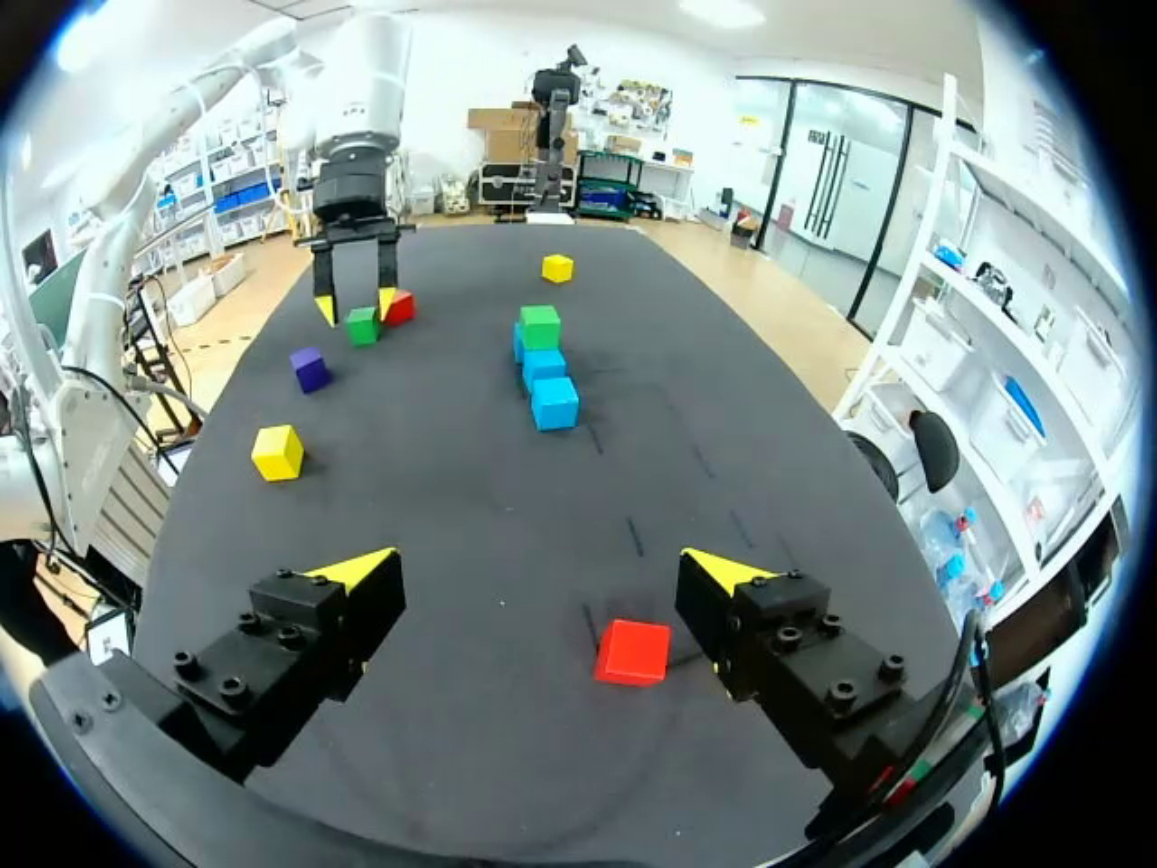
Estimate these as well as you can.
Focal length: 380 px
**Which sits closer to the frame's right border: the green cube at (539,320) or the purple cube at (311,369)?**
the green cube

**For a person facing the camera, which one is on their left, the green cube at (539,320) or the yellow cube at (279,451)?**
the green cube

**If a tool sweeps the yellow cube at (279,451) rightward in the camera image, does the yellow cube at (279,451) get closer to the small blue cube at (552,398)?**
yes

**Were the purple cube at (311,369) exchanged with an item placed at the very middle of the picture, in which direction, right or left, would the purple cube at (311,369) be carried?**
right

